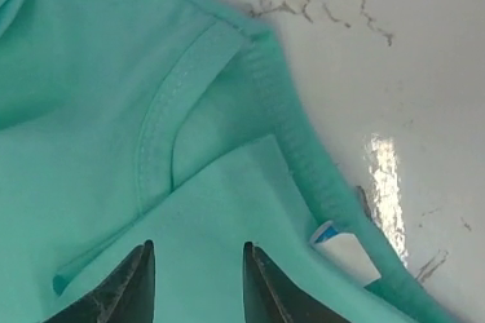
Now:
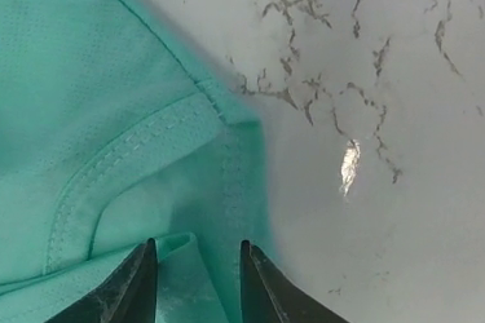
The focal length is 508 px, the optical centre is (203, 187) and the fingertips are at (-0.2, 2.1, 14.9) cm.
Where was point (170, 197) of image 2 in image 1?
[220, 113]
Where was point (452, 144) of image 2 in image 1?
out of view
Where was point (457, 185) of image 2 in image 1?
[439, 30]
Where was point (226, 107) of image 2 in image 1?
[243, 25]
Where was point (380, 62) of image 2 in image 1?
out of view
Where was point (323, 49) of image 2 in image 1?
out of view
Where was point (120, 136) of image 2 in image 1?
[172, 70]
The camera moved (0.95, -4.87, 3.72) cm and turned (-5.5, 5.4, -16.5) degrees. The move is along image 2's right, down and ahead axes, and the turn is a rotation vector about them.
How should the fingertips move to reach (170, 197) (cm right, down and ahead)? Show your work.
Match in image 1: (220, 113)
Lens distortion: small
Corrected for the turn = (220, 113) rotated by (5.5, -5.4, 16.5) degrees = (200, 64)
Shift in y = 64 - 197 = -133 px
Pixels from centre = 64 - 187 = -123 px
Depth = (focal length * move down - pixels from centre * move ahead) / shift = (508 * (-4.87) - (-123) * 3.72) / (-133) = (-2473.96 - (-457.56)) / (-133) = -2016.4 / (-133) = 15.2 cm
Right of the camera = (x - centre x) * depth / focal length = (170 - 203) * 15.2 / 508 = -1.0 cm
Down from the camera = (y - centre y) * depth / focal length = (197 - 187) * 15.2 / 508 = 0.3 cm
Offset = (right, down, depth) - fingertips = (-1.0, 0.3, 15.2) - (-0.2, 2.1, 14.9) = (-0.8, -1.8, 0.3) cm
Between the fingers? maybe
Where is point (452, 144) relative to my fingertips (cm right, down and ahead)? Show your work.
Match in image 1: out of view, so can't triangulate
Depth by eye ≈ 14.1 cm
Right of the camera = (x - centre x) * depth / focal length = (452 - 203) * 14.1 / 508 = 6.9 cm
Down from the camera = (y - centre y) * depth / focal length = (144 - 187) * 14.1 / 508 = -1.2 cm
Offset = (right, down, depth) - fingertips = (6.9, -1.2, 14.1) - (-0.2, 2.1, 14.9) = (7.1, -3.3, -0.8) cm
Between the fingers? no
